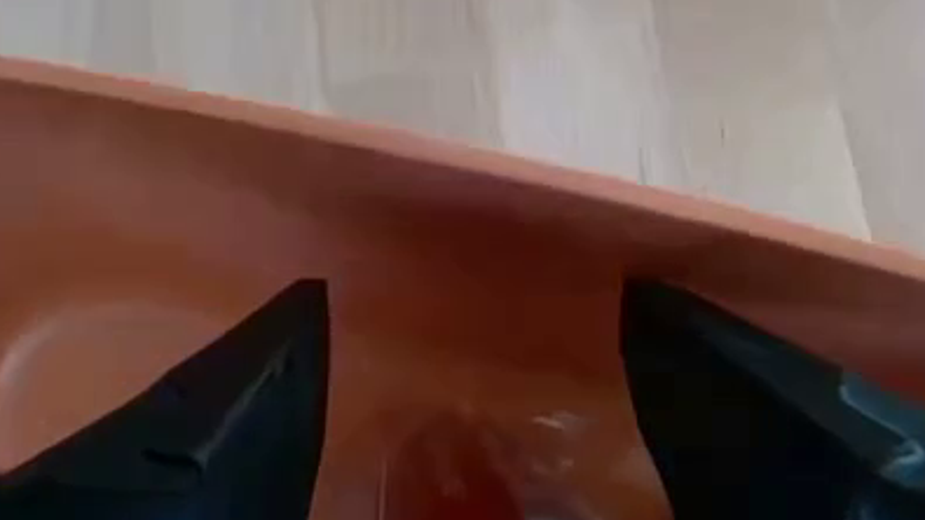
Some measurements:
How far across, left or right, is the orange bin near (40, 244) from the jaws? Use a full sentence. The TCP must translate sideways to align with the orange bin near (40, 244), by 8.3 centimeters to the left.
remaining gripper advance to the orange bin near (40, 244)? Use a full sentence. Projected onto the approach axis, the distance from the fingertips to the orange bin near (40, 244) comes to 3.9 centimeters.
